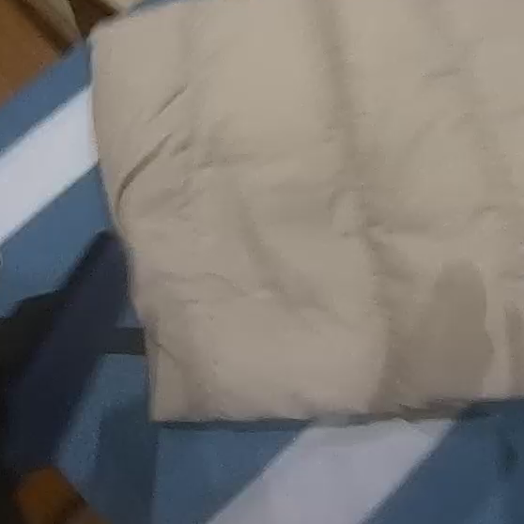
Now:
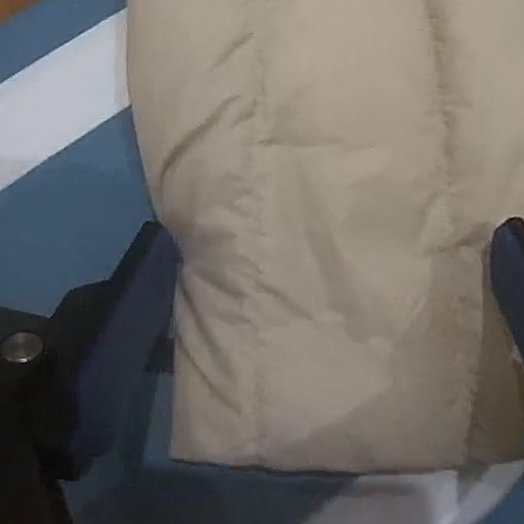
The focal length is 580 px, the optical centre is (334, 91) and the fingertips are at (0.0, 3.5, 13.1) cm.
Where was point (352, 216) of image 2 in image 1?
[272, 213]
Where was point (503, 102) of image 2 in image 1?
[395, 109]
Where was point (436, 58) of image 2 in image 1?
[336, 83]
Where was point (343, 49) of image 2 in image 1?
[257, 88]
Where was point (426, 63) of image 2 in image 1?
[326, 88]
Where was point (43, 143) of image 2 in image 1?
[40, 192]
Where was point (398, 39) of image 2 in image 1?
[301, 73]
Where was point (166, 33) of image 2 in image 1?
[119, 96]
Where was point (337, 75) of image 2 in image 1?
[252, 108]
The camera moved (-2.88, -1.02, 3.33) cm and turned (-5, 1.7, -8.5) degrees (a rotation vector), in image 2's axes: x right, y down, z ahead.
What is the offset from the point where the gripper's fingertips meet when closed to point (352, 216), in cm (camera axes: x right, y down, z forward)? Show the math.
In image 1: (272, 213)
Lens distortion: small
With the camera's turn undone = (272, 213) rotated by (5, -1.7, 8.5) degrees = (242, 150)
Parallax in x = 242 - 352 = -110 px
Pixels from centre = 242 - 334 = -92 px
Depth = (focal length * move right - pixels from centre * move ahead) / parallax = (580 * (-2.88) - (-92) * 3.33) / (-110) = (-1670.4 - (-306.36)) / (-110) = -1364.04 / (-110) = 12.4 cm
Right of the camera = (x - centre x) * depth / focal length = (352 - 334) * 12.4 / 580 = 0.4 cm
Down from the camera = (y - centre y) * depth / focal length = (216 - 91) * 12.4 / 580 = 2.7 cm
From the fingertips = (right, down, depth) - fingertips = (0.4, 2.7, 12.4) - (0.0, 3.5, 13.1) = (0.4, -0.8, -0.7) cm
Would the fingertips close on that exact spot? yes
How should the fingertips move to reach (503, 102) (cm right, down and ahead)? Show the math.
In image 1: (395, 109)
Lens distortion: small
With the camera's turn undone = (395, 109) rotated by (5, -1.7, 8.5) degrees = (378, 66)
Parallax in x = 378 - 503 = -125 px
Pixels from centre = 378 - 334 = 44 px
Depth = (focal length * move right - pixels from centre * move ahead) / parallax = (580 * (-2.88) - 44 * 3.33) / (-125) = (-1670.4 - 146.52) / (-125) = -1816.92 / (-125) = 14.5 cm
Right of the camera = (x - centre x) * depth / focal length = (503 - 334) * 14.5 / 580 = 4.2 cm
Down from the camera = (y - centre y) * depth / focal length = (102 - 91) * 14.5 / 580 = 0.3 cm
From the fingertips = (right, down, depth) - fingertips = (4.2, 0.3, 14.5) - (0.0, 3.5, 13.1) = (4.2, -3.2, 1.4) cm
Would the fingertips close on that exact spot? no
